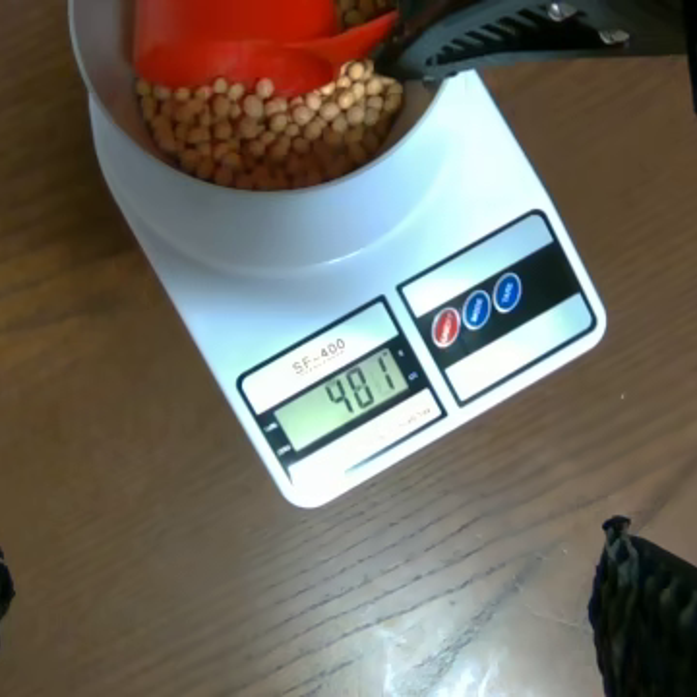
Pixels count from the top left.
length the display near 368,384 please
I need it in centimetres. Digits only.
5.1
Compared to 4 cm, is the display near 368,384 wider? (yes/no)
No.
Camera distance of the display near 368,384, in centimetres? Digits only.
25.0
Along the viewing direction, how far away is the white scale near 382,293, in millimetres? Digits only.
248
